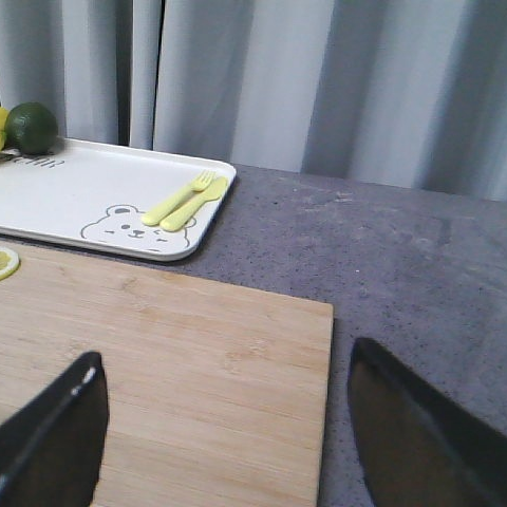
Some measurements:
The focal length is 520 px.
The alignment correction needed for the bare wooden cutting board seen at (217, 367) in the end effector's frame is 8 millimetres to the left and 137 millimetres down.
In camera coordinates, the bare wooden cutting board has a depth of 361 millimetres.
